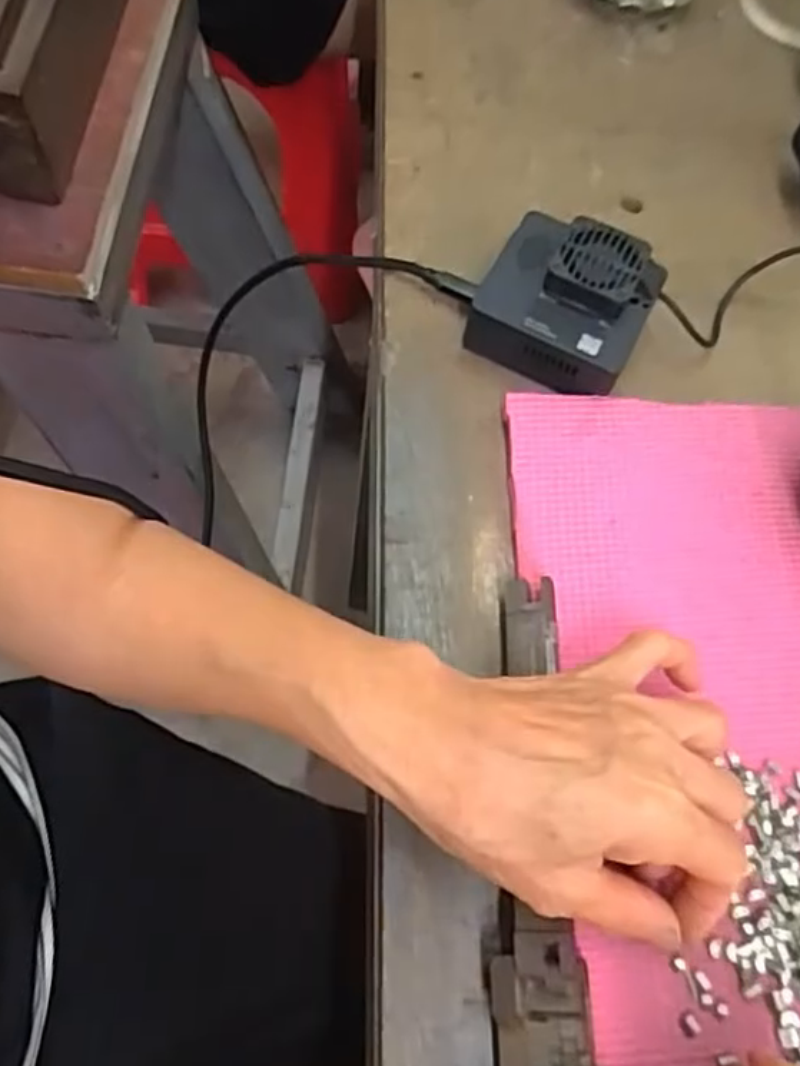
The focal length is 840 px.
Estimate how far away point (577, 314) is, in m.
0.390
